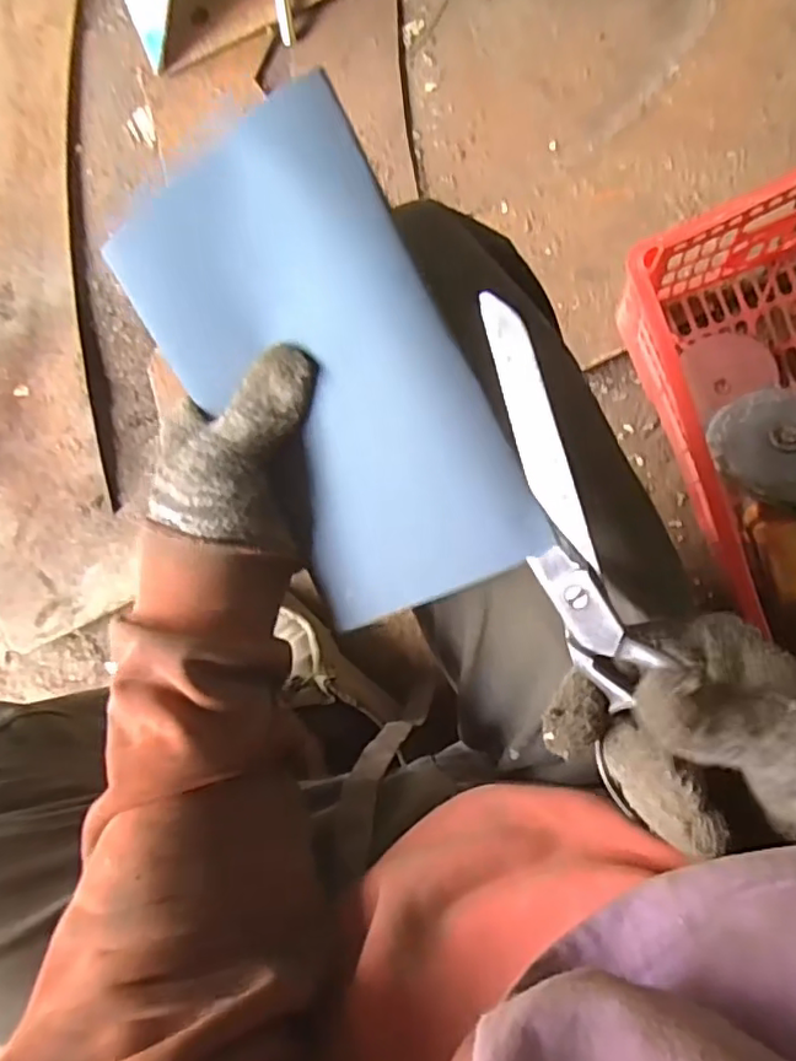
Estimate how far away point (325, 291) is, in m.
0.319
